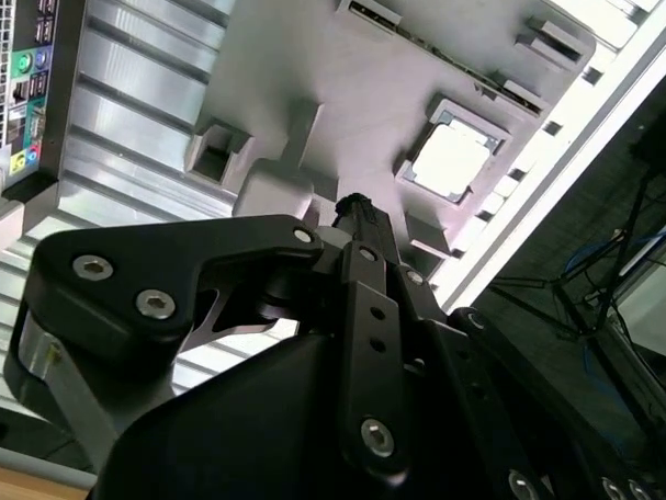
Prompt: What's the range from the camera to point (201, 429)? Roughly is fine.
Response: Estimated at 62 mm.

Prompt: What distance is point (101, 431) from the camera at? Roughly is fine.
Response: 68 mm.

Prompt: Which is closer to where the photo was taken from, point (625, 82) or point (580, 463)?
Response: Point (580, 463) sits closer.

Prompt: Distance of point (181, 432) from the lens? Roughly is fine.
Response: Depth: 60 mm.

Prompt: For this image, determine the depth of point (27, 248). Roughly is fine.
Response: Looks like 382 mm.

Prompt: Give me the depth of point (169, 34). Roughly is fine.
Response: Somewhere near 287 mm.

